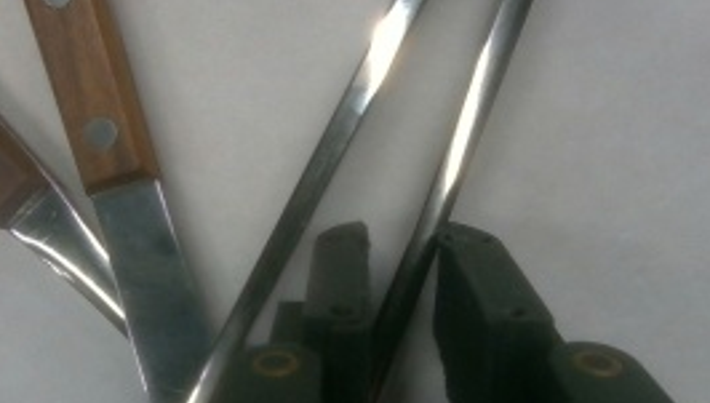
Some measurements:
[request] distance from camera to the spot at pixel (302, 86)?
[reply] 0.114 metres
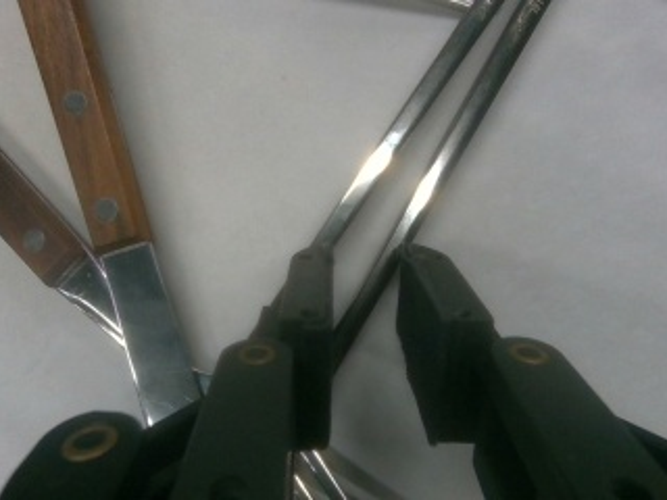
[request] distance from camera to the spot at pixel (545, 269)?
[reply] 0.111 metres
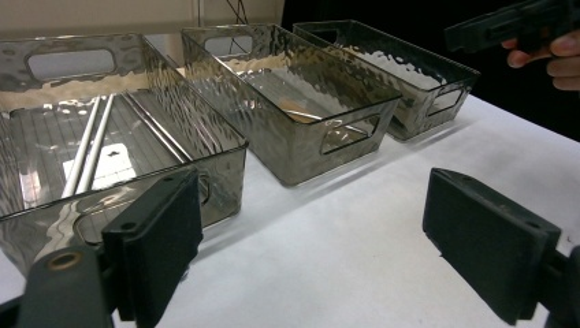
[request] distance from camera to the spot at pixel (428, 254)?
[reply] 0.259 metres
